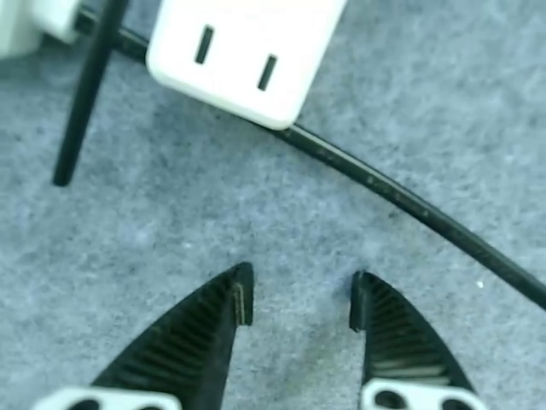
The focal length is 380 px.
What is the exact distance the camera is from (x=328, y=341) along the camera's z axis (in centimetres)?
13.6

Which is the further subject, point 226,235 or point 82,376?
point 82,376

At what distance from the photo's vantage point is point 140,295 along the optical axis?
0.125 meters

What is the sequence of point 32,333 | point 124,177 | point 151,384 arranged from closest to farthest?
point 151,384, point 124,177, point 32,333

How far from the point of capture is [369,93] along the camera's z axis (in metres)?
0.095

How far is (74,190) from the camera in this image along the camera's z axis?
0.110 metres

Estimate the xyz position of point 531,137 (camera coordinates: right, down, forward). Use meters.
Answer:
(0.065, -0.018, 0.100)

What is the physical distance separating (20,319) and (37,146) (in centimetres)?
6.5

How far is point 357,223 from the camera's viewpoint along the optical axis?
0.376 feet

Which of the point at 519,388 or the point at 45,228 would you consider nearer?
the point at 45,228

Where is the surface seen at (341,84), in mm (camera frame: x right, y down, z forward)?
(14, -30, 94)

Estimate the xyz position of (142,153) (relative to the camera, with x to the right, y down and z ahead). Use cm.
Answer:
(-3.8, -1.4, 10.5)

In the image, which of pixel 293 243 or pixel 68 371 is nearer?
pixel 293 243

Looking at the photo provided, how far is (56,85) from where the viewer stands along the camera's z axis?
96mm

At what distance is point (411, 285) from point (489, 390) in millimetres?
57

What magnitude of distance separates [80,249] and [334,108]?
8.8 centimetres

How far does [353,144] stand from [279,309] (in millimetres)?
62

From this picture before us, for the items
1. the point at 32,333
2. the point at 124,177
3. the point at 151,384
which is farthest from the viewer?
the point at 32,333

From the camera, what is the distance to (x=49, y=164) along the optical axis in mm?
105

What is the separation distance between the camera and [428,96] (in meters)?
0.097

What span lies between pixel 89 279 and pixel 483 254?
0.117 meters

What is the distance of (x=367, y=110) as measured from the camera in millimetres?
97

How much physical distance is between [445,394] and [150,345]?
0.208 ft
